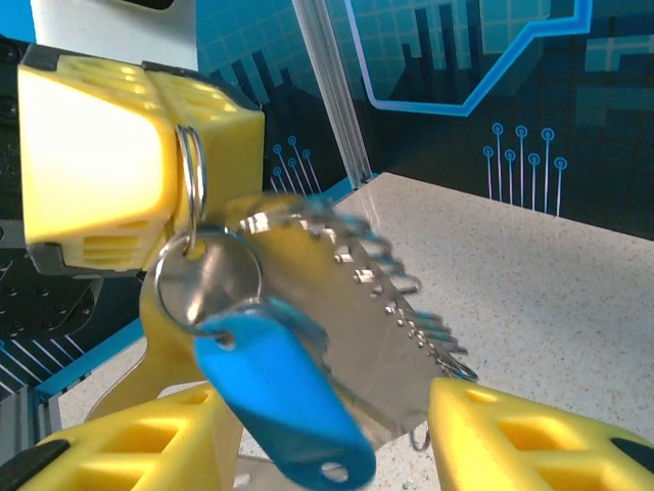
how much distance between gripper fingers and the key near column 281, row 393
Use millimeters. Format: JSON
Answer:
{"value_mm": 19}
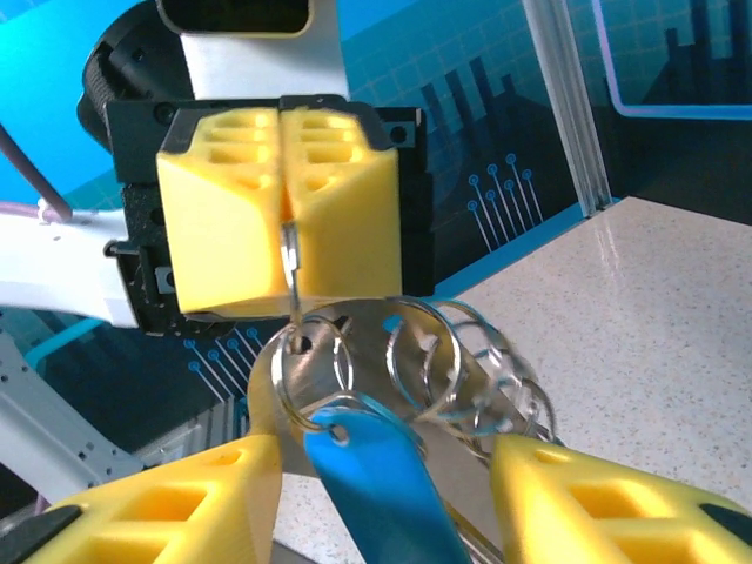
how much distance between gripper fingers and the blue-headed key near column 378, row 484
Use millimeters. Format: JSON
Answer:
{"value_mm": 9}
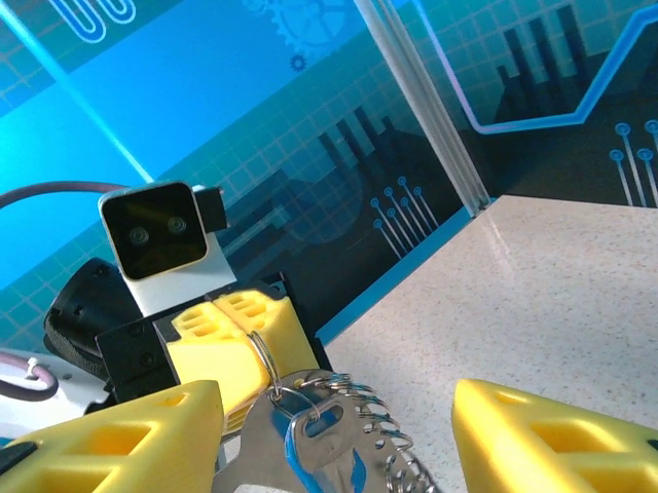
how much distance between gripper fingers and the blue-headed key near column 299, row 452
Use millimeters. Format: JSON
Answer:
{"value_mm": 43}
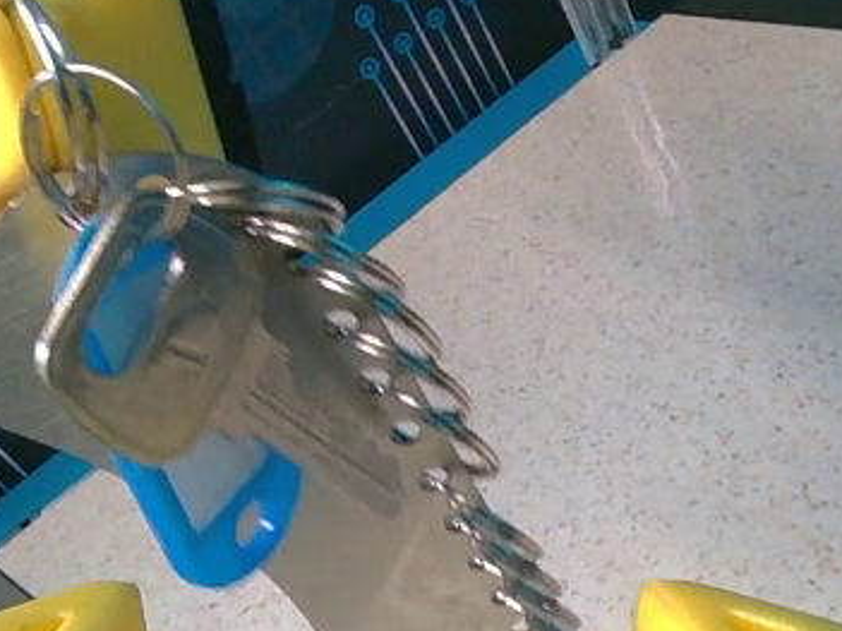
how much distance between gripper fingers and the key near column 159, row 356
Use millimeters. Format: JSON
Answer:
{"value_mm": 36}
